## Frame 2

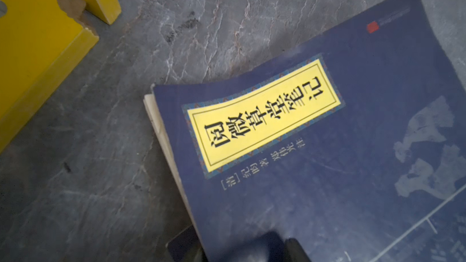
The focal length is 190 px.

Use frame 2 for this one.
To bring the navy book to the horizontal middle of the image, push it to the left.
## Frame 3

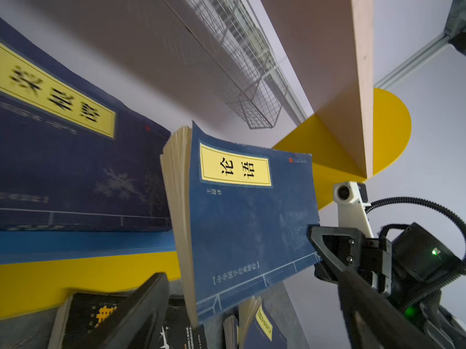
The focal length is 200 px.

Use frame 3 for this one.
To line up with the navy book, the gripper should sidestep left.
